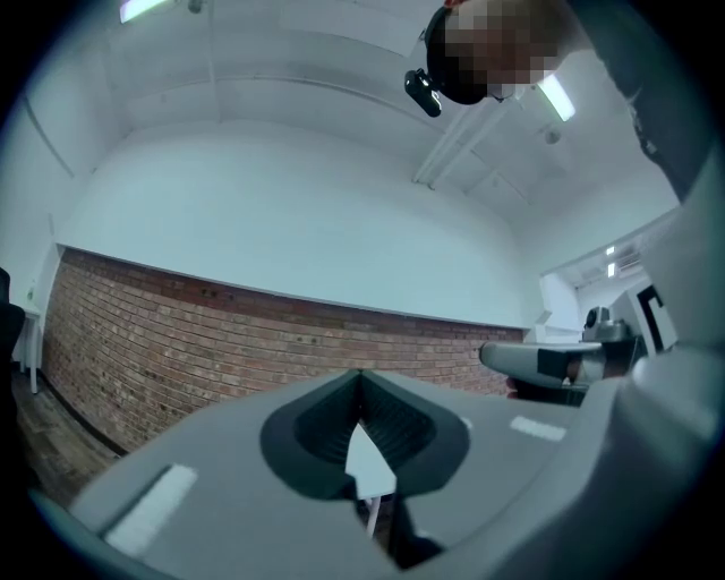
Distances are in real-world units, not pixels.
The Euclidean distance from point (385, 354) to point (330, 275) measures 60.6 cm.
The Euclidean distance from point (423, 219) to point (438, 376) measures 128.3 cm.
The Euclidean distance from point (334, 197) to point (356, 330) measures 91.8 cm.
